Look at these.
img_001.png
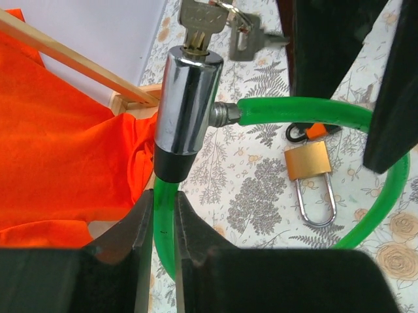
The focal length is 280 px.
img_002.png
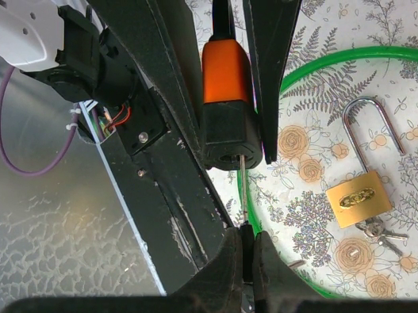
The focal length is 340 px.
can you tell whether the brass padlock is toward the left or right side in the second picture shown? Right.
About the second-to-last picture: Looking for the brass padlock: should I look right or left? Right.
